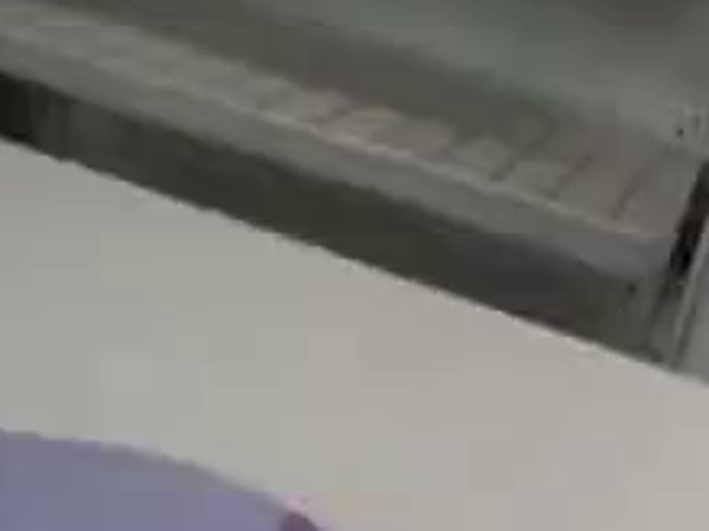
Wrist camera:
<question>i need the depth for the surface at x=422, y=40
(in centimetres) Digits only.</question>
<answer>134.1</answer>
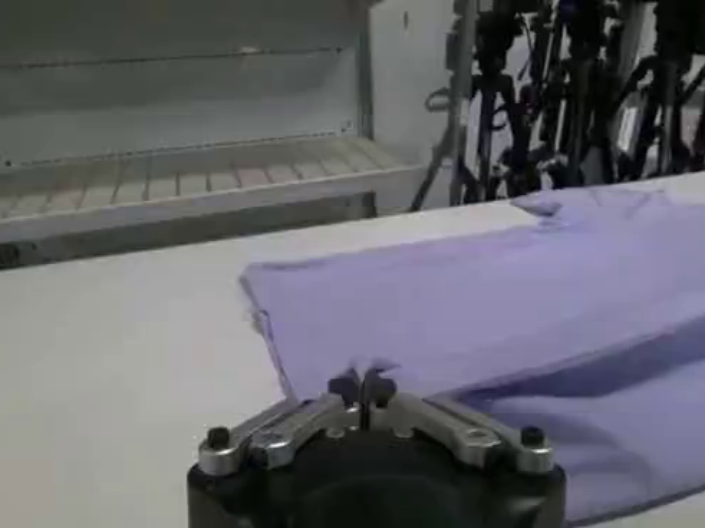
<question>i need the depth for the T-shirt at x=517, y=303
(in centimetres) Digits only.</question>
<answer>37.7</answer>
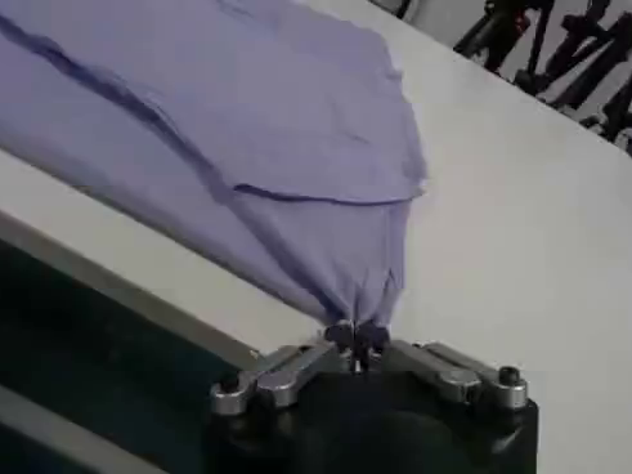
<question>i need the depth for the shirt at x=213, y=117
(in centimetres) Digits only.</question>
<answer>30.5</answer>
